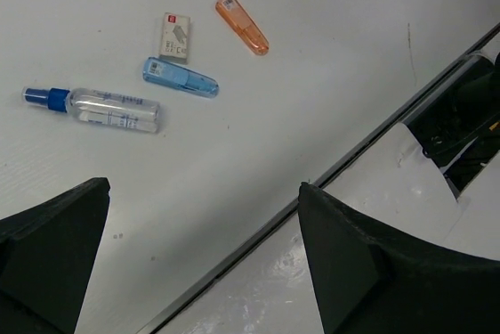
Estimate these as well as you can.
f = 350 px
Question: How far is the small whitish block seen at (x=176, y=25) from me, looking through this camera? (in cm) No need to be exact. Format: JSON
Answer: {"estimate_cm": 39}

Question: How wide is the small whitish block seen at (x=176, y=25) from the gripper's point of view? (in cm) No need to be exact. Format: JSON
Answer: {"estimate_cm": 3}

